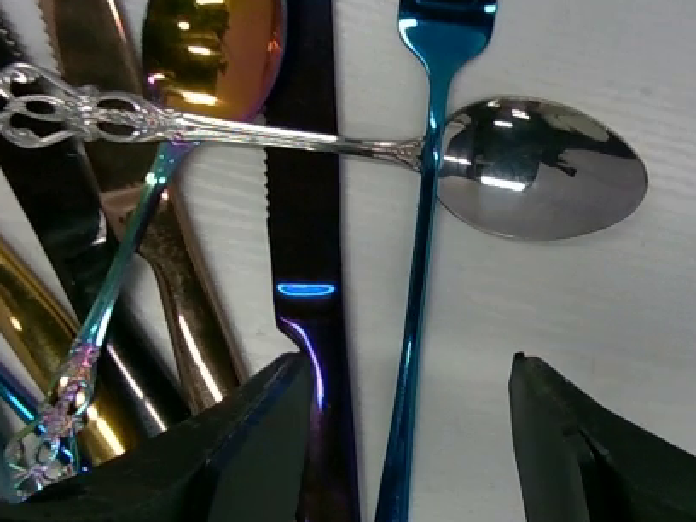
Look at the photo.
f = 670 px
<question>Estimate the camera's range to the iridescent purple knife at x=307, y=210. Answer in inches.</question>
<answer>7.0 inches</answer>
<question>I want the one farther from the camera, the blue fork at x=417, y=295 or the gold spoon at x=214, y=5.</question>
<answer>the blue fork</answer>
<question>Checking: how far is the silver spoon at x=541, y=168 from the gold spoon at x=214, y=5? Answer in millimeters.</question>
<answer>85 millimeters</answer>
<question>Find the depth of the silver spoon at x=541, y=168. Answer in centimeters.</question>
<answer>16.0 centimeters</answer>
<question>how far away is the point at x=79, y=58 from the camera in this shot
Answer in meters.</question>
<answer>0.173 meters</answer>
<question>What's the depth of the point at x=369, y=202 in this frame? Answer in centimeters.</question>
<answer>17.7 centimeters</answer>
